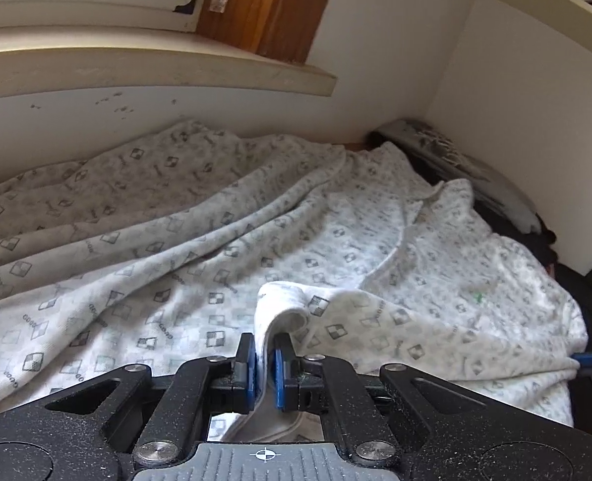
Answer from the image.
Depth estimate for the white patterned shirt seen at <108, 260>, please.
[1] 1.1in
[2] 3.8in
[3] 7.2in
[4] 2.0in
3
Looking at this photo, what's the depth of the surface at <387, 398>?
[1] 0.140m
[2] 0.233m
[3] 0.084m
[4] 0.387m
3
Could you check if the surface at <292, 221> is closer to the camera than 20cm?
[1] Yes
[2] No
2
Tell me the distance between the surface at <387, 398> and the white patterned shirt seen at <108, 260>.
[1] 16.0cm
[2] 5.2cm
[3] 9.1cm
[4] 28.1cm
1
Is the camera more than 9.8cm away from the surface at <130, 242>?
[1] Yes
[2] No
1
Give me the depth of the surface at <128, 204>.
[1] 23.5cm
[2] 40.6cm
1
